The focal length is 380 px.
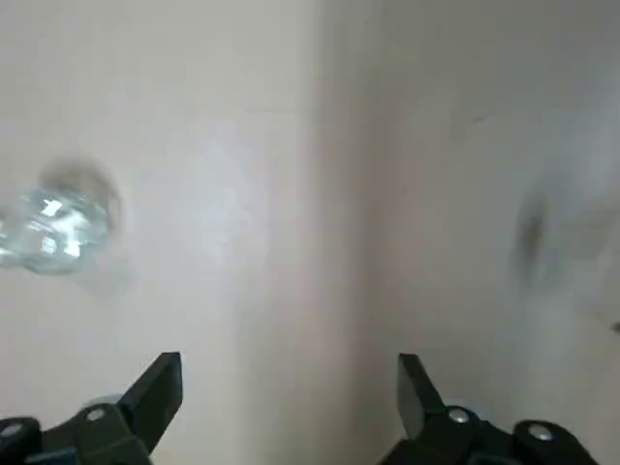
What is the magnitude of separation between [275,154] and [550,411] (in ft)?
1.40

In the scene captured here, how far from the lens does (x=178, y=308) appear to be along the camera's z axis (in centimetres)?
39.6

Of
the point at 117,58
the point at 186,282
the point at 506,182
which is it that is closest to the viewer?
the point at 117,58

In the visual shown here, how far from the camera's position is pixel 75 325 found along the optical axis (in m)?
0.41

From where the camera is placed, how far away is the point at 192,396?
0.43 m

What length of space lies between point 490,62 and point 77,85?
1.161 ft

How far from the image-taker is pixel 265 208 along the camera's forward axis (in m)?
0.36

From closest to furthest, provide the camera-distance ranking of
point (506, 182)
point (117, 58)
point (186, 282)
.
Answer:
point (117, 58) < point (506, 182) < point (186, 282)

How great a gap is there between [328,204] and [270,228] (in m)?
0.06

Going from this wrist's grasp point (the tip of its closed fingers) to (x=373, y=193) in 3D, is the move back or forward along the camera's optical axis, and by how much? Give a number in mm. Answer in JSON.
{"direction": "forward", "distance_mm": 195}

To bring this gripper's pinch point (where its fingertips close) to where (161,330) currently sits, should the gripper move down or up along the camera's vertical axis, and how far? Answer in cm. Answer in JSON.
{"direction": "down", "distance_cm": 5.0}

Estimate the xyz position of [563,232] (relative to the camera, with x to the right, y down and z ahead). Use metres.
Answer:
(0.243, -0.005, 0.360)

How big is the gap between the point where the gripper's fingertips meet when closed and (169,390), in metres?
0.05

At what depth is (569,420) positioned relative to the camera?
17.22 inches

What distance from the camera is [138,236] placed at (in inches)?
14.56

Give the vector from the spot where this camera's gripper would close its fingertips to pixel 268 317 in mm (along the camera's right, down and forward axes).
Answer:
(-37, 33, 241)

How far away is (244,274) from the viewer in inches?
14.99

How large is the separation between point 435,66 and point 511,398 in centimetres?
37.0

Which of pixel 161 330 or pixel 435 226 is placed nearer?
pixel 435 226

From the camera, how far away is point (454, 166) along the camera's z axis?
0.34 metres

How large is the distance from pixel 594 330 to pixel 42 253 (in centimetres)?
54.0

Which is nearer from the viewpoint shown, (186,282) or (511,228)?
(511,228)

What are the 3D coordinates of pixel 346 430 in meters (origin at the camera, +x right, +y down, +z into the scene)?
(0.041, 0.231, 0.448)

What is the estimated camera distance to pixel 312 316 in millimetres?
395

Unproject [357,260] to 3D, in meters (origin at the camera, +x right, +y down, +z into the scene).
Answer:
(0.046, 0.022, 0.373)
